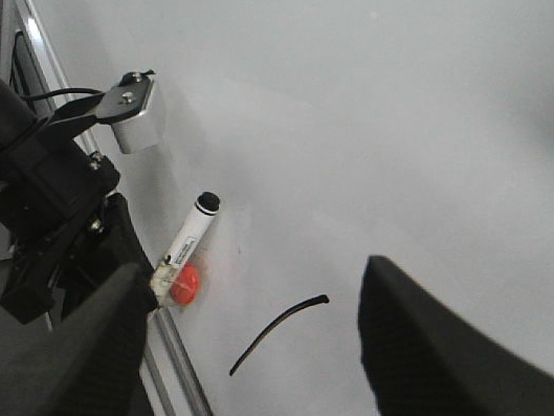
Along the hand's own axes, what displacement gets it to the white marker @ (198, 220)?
Left by 3.7 cm, down by 8.8 cm and forward by 20.7 cm.
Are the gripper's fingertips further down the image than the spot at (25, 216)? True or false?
True.
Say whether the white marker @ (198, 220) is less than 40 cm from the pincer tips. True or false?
True.
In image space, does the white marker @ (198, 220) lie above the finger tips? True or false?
True.
